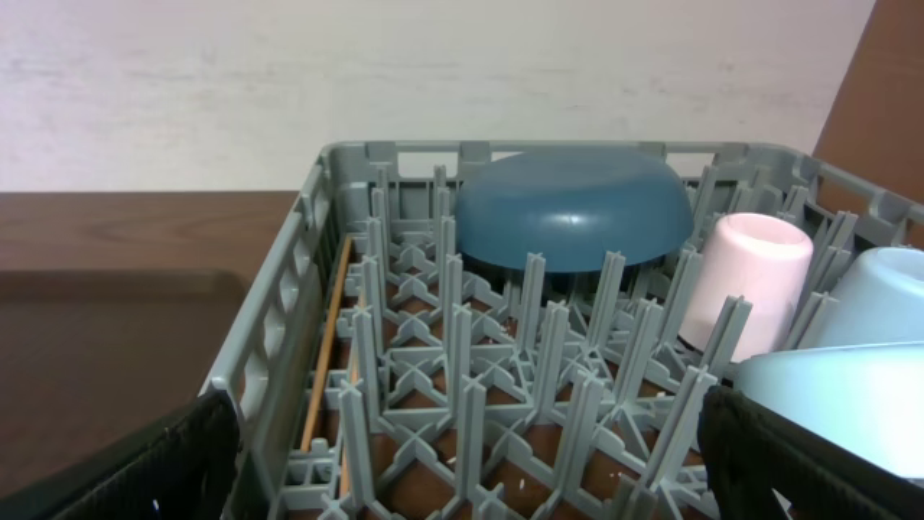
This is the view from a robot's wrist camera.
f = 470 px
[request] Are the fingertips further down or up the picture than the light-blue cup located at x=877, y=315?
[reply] down
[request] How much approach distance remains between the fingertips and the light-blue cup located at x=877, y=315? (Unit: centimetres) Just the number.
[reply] 16.0
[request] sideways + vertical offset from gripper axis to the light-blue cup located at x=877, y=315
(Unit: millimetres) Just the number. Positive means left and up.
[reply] [-240, -70]
